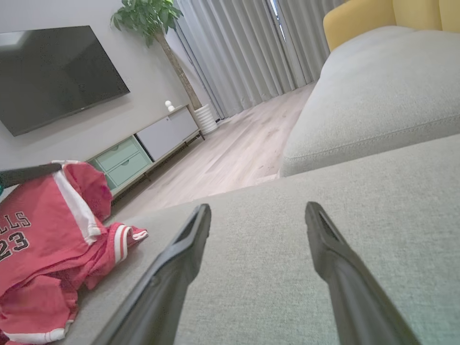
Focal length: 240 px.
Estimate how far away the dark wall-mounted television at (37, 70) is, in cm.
192.3
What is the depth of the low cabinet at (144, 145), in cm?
221.2
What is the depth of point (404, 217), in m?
0.181
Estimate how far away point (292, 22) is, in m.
2.971
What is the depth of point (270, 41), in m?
3.184
